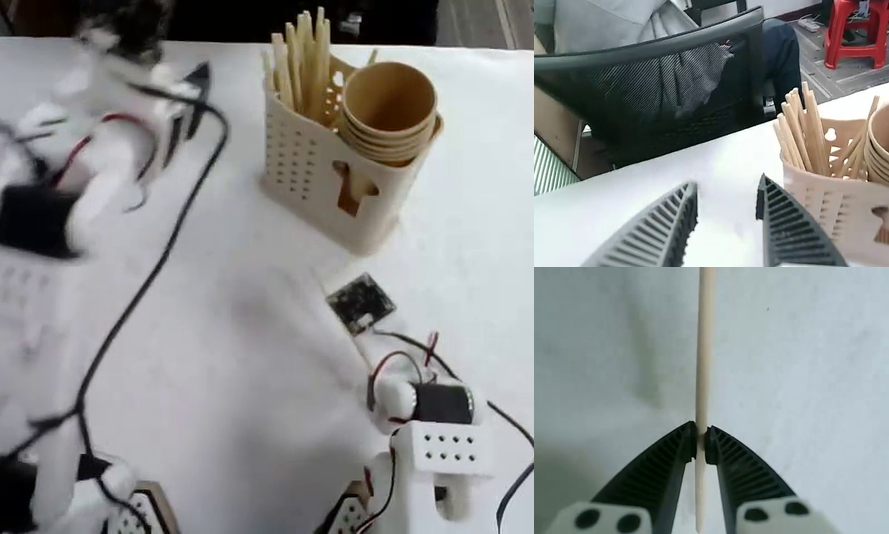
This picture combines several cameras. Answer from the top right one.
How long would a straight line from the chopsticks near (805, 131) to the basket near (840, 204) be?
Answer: approx. 7.9 cm
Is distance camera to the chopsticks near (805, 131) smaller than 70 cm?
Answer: yes
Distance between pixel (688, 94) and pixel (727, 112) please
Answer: approx. 12.7 cm
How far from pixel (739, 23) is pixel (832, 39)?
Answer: approx. 154.5 cm
